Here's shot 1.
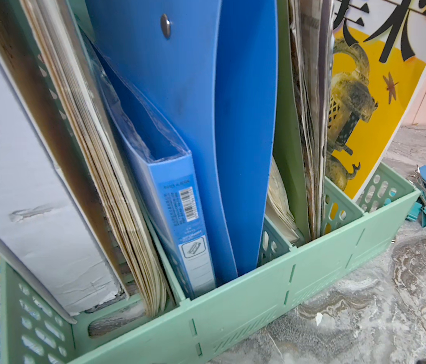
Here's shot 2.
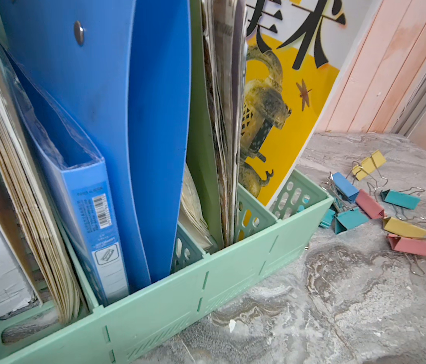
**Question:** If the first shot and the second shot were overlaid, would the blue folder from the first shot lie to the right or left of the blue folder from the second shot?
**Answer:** right

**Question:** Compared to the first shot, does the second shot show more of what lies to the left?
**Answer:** no

